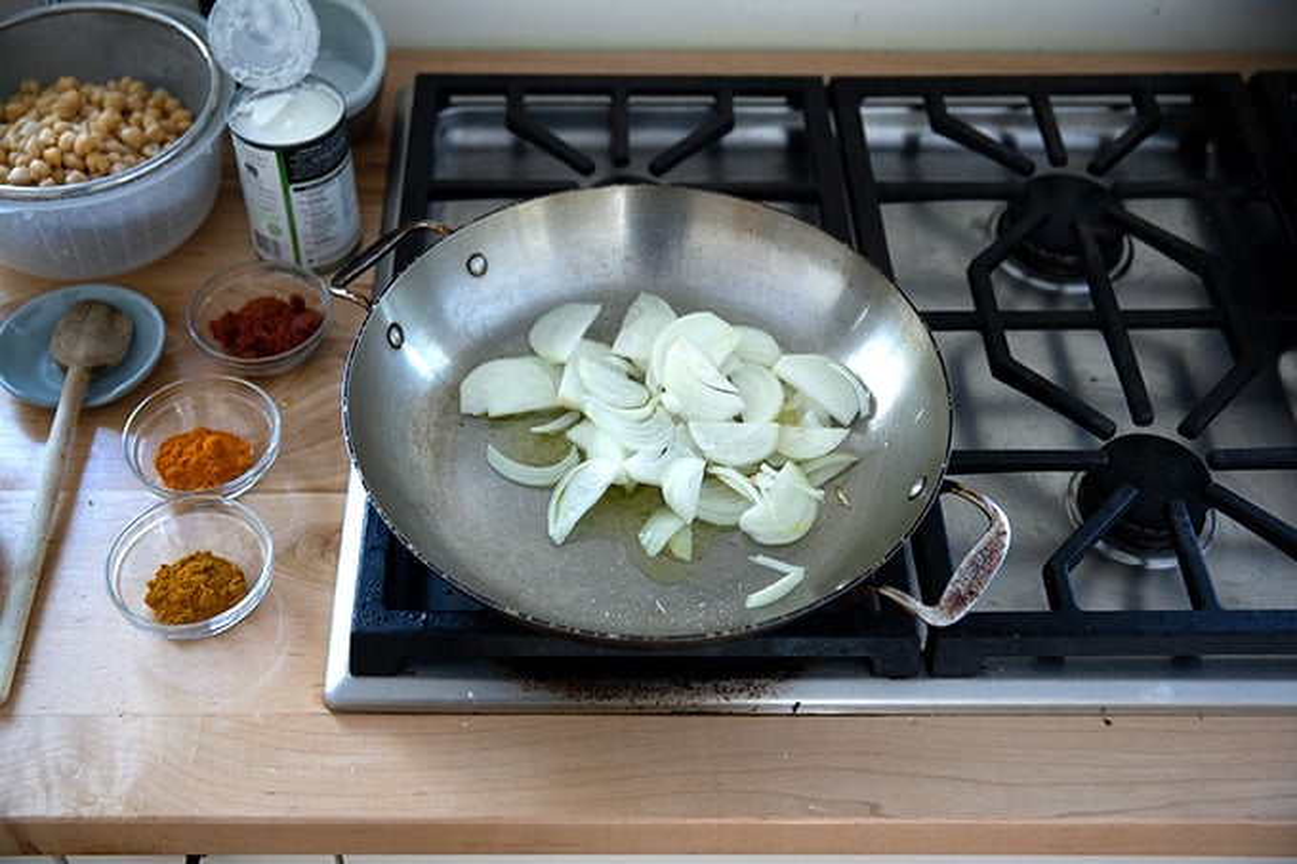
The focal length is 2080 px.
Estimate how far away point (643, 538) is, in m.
1.108
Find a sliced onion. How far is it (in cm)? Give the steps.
Pixel: (510, 388)
Edges: (460, 395), (557, 380)
Apparent size = √((557 - 460)² + (395 - 380)²) = 98 px
Actual size ≈ 5.5 cm
Distance = focal length · actual size / apparent size = 2080 · 5.5 / 98 = 116.7 cm
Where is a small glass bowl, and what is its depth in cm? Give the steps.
Pixel: (184, 540)
Edges: (105, 578), (269, 536)
Apparent size = √((269 - 105)² + (578 - 536)²) = 169 px
Actual size ≈ 9.2 cm
Distance = focal length · actual size / apparent size = 2080 · 9.2 / 169 = 113.2 cm
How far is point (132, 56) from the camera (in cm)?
128.2
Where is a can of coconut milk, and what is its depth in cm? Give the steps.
Pixel: (296, 172)
Edges: (279, 88), (317, 269)
Apparent size = √((317 - 279)² + (269 - 88)²) = 185 px
Actual size ≈ 10.7 cm
Distance = focal length · actual size / apparent size = 2080 · 10.7 / 185 = 120.3 cm
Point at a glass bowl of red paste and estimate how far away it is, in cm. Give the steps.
Pixel: (260, 317)
Edges: (187, 325), (330, 308)
Apparent size = √((330 - 187)² + (325 - 308)²) = 144 px
Actual size ≈ 8.4 cm
Distance = focal length · actual size / apparent size = 2080 · 8.4 / 144 = 121.3 cm
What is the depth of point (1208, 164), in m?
1.379
